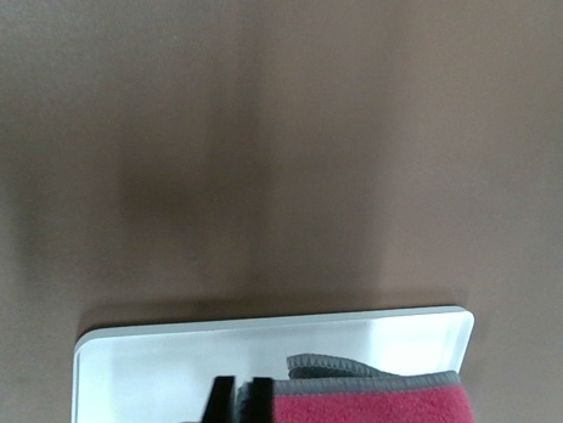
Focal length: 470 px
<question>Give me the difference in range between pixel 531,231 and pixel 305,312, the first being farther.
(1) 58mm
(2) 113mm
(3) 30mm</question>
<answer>1</answer>
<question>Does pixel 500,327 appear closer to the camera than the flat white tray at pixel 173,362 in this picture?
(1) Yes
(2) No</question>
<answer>2</answer>
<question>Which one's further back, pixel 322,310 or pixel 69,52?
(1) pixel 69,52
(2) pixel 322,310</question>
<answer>2</answer>
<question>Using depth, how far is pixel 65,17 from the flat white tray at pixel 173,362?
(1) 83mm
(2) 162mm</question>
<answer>2</answer>
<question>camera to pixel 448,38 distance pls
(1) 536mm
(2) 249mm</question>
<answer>2</answer>
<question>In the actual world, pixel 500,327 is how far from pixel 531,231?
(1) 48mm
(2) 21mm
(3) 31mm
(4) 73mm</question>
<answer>4</answer>
